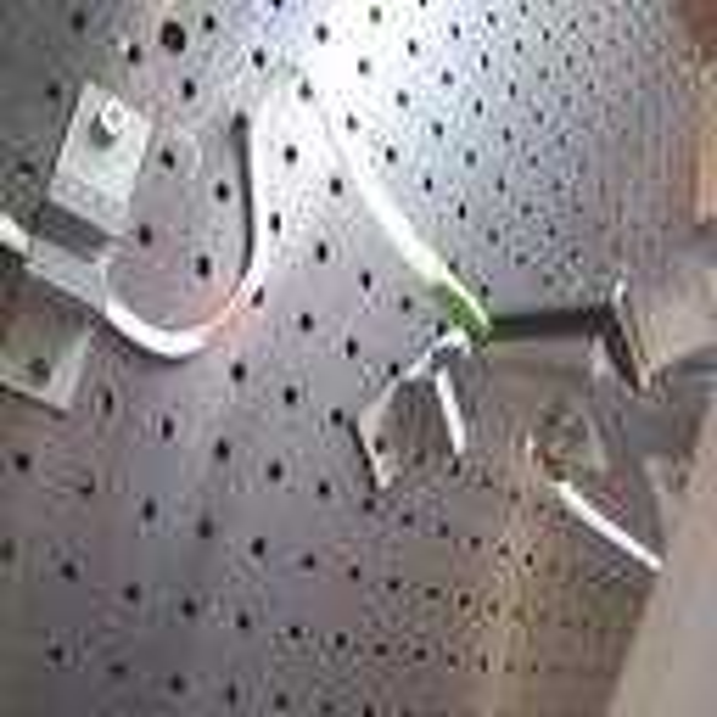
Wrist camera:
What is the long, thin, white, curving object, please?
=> A cable
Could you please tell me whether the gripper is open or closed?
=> It's hard to tell from this view.
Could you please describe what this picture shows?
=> A white cable with coloured bands runs between grey metal fixtures on a metal board full of small holes, with another piece of white cable to the right.
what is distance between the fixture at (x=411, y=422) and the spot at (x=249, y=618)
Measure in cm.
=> ~10.2 centimetres.
